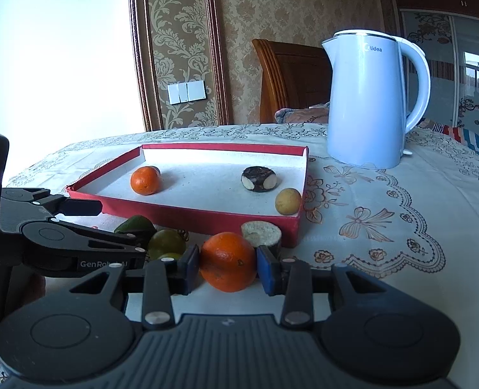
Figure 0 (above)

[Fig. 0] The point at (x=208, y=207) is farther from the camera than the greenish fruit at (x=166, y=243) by 3.6in.
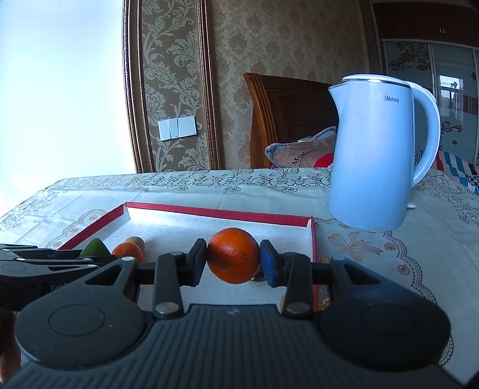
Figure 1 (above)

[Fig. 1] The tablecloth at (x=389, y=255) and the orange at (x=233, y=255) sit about 9.4in from each other.
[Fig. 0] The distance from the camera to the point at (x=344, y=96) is 13.8in.
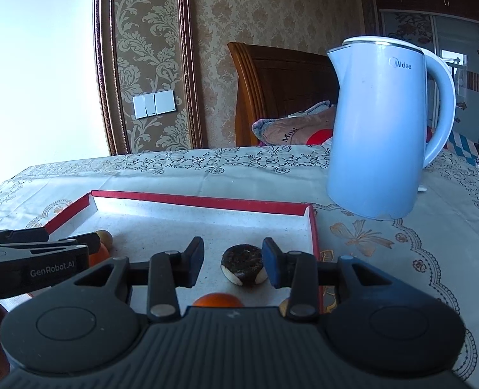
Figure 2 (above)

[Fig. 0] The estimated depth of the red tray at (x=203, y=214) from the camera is 8.6in.
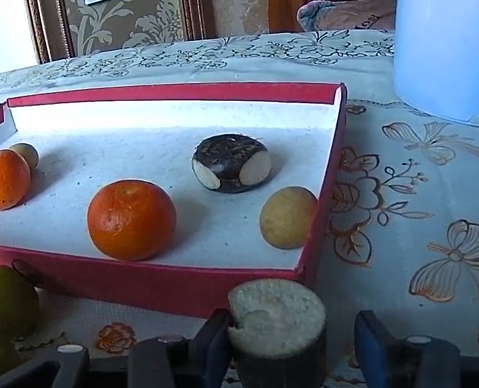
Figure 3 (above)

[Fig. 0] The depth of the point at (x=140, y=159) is 17.2in.
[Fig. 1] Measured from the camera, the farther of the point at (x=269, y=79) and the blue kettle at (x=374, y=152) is the point at (x=269, y=79).
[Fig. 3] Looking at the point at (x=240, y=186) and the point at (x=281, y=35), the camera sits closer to the point at (x=240, y=186).
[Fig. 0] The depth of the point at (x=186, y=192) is 12.6in.
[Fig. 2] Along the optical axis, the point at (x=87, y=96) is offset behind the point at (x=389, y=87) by 18.7in.
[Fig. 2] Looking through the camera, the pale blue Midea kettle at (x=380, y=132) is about 9.6in away.
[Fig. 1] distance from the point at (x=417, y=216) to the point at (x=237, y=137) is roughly 40.2in
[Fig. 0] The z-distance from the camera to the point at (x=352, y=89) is 13.0in.
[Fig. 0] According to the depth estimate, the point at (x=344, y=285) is 2.8in from the camera.
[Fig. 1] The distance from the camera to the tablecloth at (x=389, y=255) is 9.2in.
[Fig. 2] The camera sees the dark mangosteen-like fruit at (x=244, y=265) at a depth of 7.7in.
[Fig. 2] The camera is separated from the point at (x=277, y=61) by 45.5in.
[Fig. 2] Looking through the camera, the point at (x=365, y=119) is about 9.9in away.
